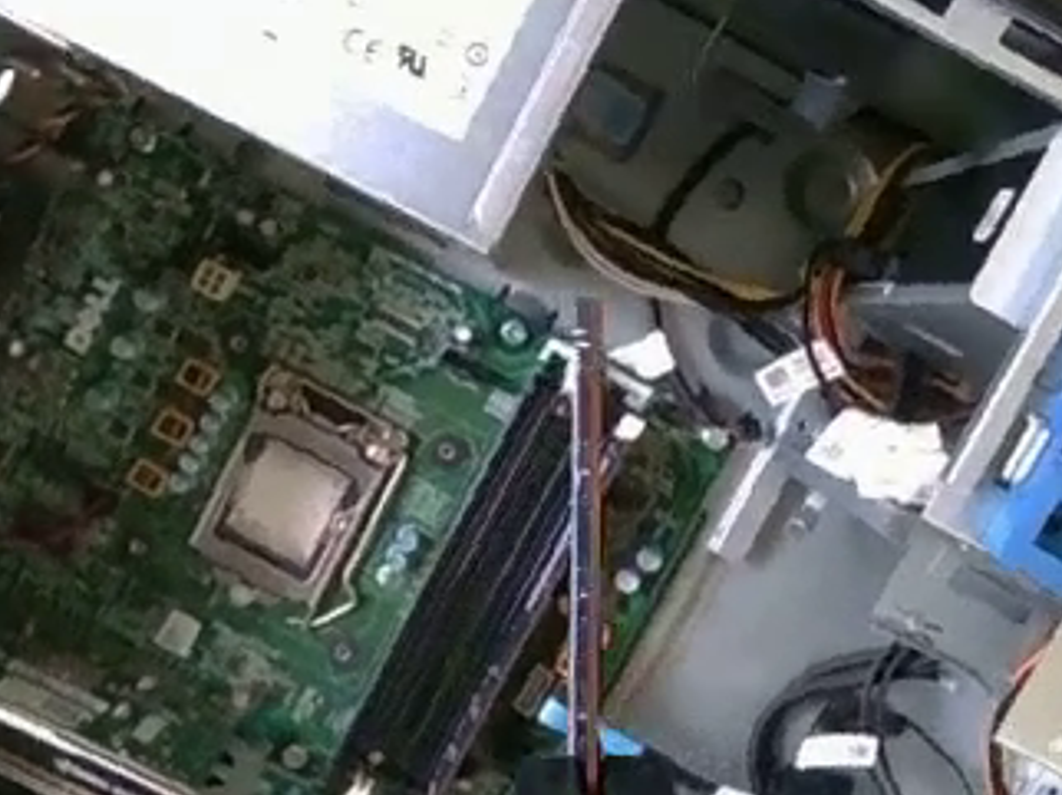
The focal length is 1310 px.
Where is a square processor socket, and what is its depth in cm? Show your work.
Pixel: (308, 479)
Edge pixels: (251, 586), (344, 400)
Apparent size = √((344 - 251)² + (586 - 400)²) = 208 px
Real size ≈ 6.7 cm
Distance from the camera = focal length · real size / apparent size = 1310 · 6.7 / 208 = 42.2 cm
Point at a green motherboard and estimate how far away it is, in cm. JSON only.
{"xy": [146, 555], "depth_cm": 42.6}
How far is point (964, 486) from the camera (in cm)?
26.9
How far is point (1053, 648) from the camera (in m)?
0.275
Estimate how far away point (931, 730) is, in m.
0.441
